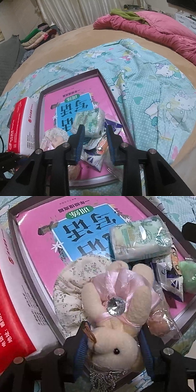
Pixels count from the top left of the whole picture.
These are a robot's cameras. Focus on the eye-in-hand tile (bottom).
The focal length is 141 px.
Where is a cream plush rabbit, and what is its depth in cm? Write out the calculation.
Location: (116, 302)
Edges: (88, 321), (150, 312)
Apparent size = √((150 − 88)² + (321 − 312)²) = 63 px
True size ≈ 5.2 cm
Depth = focal length × true size / apparent size = 141 × 5.2 / 63 = 11.6 cm
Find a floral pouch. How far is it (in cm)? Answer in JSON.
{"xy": [70, 284], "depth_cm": 14.9}
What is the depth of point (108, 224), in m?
0.213
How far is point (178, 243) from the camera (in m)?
0.214
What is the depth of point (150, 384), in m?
0.171
